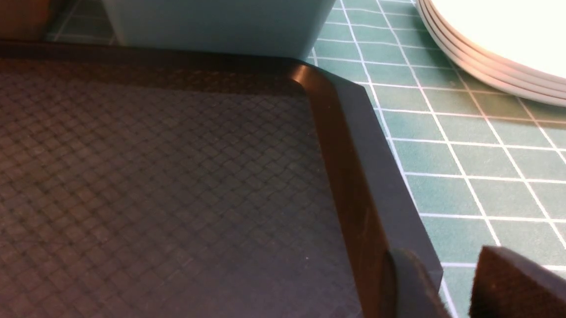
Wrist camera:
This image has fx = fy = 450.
When the spot at x=175, y=87 and the spot at x=83, y=240 are compared by camera distance, the farther is the spot at x=175, y=87.
Measured in 3D, the distance from the spot at x=18, y=149 to the spot at x=483, y=105 is 0.381 m.
Looking at the spot at x=483, y=105 and the spot at x=18, y=149, what sits nearer the lens is the spot at x=18, y=149.
